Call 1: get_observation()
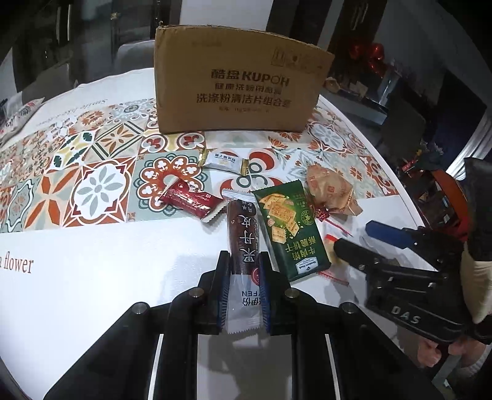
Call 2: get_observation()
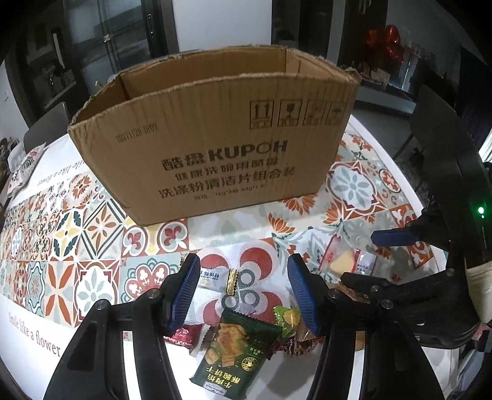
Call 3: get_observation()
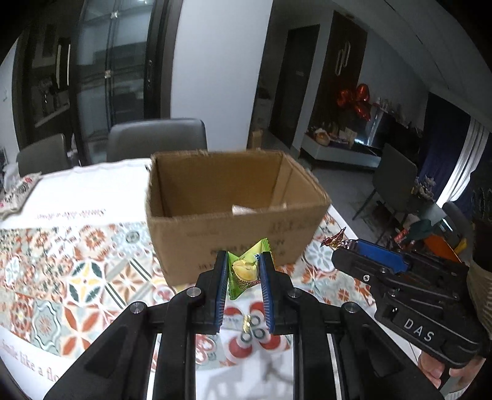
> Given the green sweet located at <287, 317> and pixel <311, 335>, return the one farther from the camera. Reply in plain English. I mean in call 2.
The green sweet located at <287, 317>, I'd say.
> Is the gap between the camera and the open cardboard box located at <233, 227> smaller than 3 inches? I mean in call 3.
no
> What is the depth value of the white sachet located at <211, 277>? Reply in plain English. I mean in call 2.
Maybe 6.7 inches.
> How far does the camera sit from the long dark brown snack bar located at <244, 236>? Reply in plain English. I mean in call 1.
Depth: 4.9 inches.
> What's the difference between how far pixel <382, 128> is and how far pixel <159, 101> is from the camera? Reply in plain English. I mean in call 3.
By about 57.8 inches.
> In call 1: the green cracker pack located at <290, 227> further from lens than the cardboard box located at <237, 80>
no
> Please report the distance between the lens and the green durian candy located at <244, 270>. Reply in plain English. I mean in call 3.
It's roughly 4.8 inches from the lens.
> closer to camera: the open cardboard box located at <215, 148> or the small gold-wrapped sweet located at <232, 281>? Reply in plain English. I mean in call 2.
The open cardboard box is nearer.
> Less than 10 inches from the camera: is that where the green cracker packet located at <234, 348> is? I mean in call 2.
yes
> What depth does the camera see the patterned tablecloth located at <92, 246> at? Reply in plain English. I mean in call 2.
Somewhere near 7.7 inches.
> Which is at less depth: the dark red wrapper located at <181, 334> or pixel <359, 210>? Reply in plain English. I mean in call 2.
The dark red wrapper located at <181, 334> is closest.
